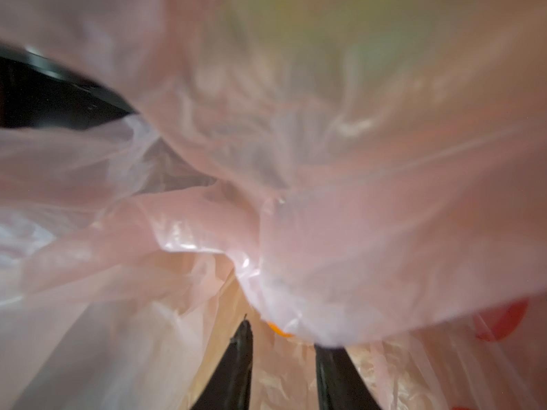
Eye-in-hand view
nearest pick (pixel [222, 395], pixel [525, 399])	Pixel [222, 395]
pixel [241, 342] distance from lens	8.0 cm
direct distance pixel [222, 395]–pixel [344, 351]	3.8 cm
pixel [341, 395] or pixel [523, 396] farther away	Pixel [523, 396]
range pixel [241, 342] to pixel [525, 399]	13.9 cm
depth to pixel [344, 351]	7.4 cm
